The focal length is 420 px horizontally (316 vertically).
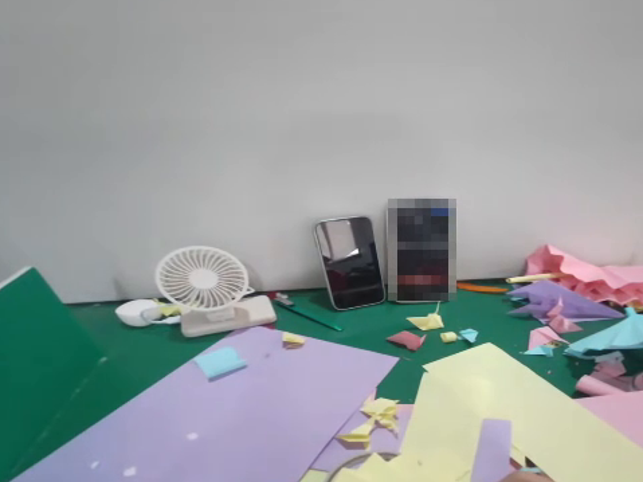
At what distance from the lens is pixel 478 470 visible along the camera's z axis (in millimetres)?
261

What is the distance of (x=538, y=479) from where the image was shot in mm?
136

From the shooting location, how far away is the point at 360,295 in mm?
650

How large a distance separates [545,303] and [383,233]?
0.758 ft

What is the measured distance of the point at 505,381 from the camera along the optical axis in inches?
13.58

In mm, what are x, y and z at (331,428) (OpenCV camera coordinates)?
(6, 212, 328)

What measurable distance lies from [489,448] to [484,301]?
0.28 metres

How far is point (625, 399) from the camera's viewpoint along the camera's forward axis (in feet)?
0.99

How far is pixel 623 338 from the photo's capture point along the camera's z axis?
0.33 metres

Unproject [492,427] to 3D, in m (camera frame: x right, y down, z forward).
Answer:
(0.141, 0.200, 0.297)

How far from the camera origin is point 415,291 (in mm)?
576

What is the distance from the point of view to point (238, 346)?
48.2 centimetres

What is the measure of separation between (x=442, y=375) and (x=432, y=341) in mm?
84

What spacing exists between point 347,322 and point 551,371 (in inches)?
9.66

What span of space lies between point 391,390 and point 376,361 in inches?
2.30

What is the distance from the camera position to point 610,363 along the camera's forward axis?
0.37 metres

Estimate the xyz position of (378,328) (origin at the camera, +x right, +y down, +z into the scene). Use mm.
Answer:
(68, 136, 487)
